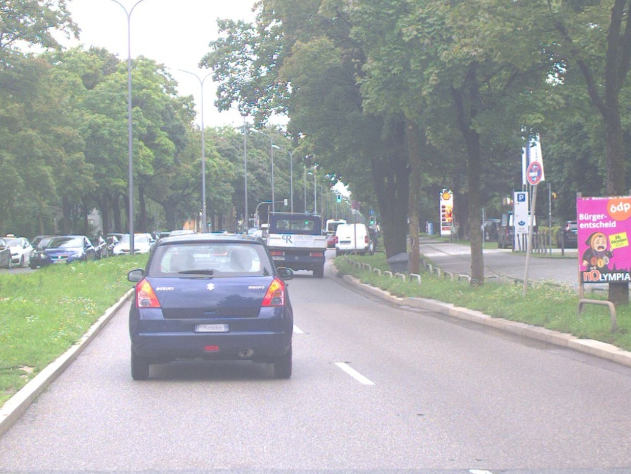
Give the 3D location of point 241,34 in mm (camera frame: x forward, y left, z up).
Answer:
(61542, 2614, 7076)

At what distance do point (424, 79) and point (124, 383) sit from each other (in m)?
17.9

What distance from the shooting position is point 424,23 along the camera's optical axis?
33.7 m

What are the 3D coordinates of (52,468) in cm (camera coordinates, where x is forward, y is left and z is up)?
(1126, 170, -148)

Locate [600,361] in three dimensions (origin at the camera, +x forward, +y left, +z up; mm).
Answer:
(20679, -3363, -1461)

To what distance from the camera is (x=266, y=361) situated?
17.2m

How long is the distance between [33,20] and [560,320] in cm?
5345

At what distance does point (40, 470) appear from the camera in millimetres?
11199

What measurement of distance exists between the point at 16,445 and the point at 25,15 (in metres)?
67.8

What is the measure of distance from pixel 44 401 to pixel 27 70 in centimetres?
6049

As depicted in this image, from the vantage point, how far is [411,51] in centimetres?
3412

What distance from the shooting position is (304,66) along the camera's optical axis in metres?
56.2

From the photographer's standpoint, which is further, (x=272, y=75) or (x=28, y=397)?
(x=272, y=75)

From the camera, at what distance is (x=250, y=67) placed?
62336 mm

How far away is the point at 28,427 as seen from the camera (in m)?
13.6

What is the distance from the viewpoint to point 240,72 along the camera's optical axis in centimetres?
6139

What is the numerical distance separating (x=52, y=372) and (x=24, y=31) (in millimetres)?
61527

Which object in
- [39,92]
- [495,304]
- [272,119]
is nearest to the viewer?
[495,304]

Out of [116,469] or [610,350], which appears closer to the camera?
[116,469]

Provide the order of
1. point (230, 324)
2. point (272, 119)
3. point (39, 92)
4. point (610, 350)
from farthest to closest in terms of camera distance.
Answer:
point (39, 92), point (272, 119), point (610, 350), point (230, 324)

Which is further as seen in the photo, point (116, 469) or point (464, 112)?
point (464, 112)

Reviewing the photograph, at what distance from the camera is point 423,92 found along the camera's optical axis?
35.9 m

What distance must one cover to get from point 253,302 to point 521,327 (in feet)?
33.5
